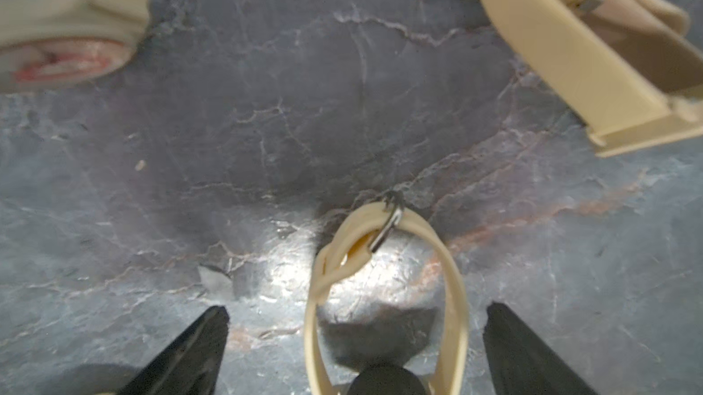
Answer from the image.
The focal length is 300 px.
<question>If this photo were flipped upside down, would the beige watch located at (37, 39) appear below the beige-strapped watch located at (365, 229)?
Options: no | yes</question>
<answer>yes</answer>
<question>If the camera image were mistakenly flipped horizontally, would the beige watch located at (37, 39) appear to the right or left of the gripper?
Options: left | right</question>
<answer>right</answer>
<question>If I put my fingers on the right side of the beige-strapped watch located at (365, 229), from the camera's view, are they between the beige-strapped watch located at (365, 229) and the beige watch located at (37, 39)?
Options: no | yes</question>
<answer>no</answer>
